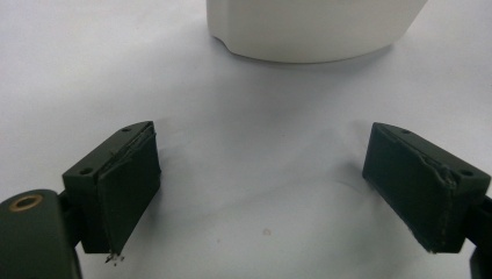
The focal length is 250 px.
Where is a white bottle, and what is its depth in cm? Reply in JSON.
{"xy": [296, 31], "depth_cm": 10.8}
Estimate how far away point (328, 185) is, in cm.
10.1
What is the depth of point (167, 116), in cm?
11.3
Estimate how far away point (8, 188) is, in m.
0.099
